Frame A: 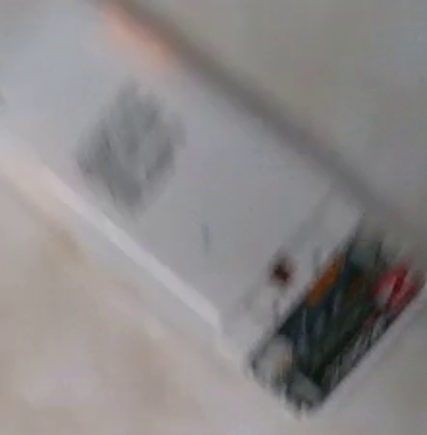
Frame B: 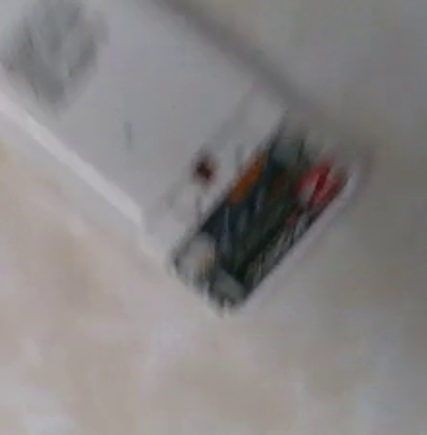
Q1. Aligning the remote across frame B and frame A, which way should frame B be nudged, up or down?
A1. down

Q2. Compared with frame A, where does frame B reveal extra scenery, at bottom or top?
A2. bottom

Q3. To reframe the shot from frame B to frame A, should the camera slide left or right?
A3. left

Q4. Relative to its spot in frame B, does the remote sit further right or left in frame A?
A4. right

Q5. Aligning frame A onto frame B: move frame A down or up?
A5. up

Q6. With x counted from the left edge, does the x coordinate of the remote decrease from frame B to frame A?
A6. no

